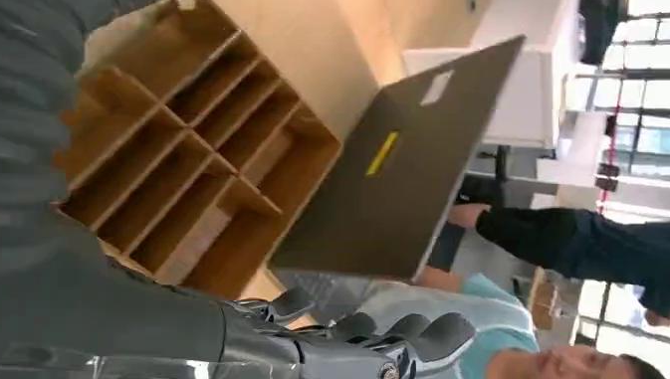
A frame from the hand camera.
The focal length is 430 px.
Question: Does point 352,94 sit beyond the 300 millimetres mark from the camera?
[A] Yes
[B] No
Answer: A

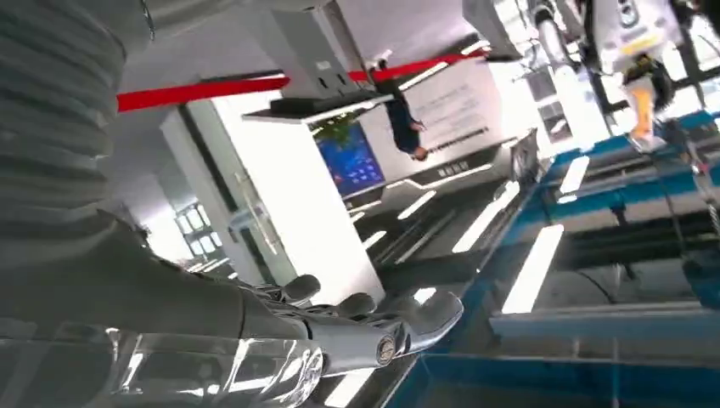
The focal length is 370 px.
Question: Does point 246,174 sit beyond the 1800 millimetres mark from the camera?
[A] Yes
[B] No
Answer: A

